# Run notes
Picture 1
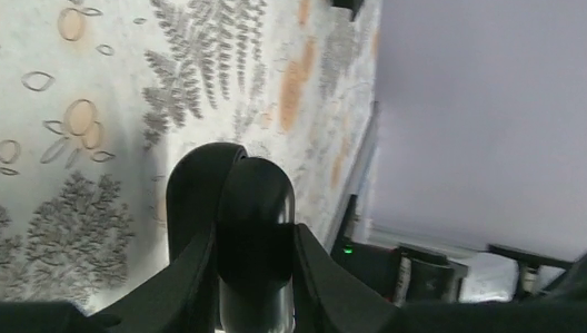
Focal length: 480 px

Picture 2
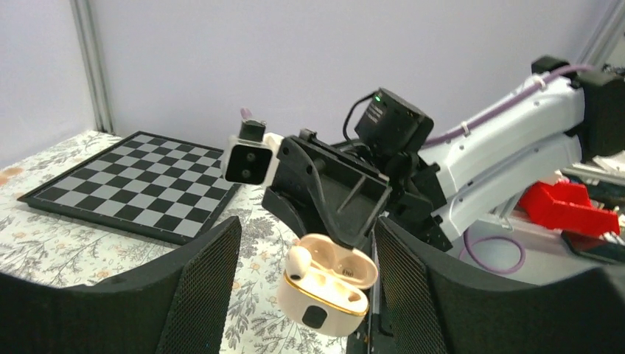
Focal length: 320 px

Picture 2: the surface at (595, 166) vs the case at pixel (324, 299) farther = the surface at (595, 166)
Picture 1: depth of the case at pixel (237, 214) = 13.1 cm
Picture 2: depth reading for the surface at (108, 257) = 47.3 cm
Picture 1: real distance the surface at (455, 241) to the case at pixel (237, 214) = 87.9 cm
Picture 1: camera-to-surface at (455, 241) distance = 93.7 cm
